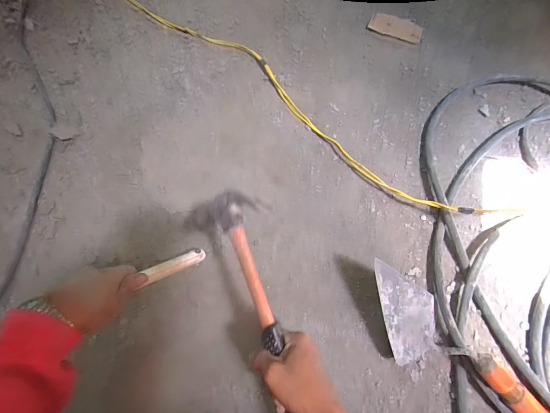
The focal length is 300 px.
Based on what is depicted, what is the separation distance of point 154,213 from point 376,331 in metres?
0.426

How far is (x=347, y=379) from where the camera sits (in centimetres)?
44.6

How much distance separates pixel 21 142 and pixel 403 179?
74.3cm

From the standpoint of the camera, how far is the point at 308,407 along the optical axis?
292 millimetres

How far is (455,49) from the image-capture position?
26.11 inches

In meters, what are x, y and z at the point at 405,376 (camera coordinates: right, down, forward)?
(0.194, 0.252, 0.442)

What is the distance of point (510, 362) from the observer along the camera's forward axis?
17.31 inches

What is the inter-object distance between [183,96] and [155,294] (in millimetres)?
400

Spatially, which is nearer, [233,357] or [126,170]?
[233,357]

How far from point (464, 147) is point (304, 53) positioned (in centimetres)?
37.5

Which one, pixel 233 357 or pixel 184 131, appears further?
pixel 184 131

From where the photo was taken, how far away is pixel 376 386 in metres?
0.439

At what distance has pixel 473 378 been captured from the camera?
429 mm

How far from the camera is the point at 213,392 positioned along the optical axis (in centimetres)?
44.6

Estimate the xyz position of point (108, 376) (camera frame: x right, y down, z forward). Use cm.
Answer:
(-25.7, 26.2, 46.3)

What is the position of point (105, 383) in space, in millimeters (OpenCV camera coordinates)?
(-260, 271, 460)

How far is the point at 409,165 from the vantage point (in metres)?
0.557

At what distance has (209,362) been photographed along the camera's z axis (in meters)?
0.461

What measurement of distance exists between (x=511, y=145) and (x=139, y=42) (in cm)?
79.9

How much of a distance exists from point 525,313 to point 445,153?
0.293m

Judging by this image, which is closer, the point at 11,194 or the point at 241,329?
the point at 241,329
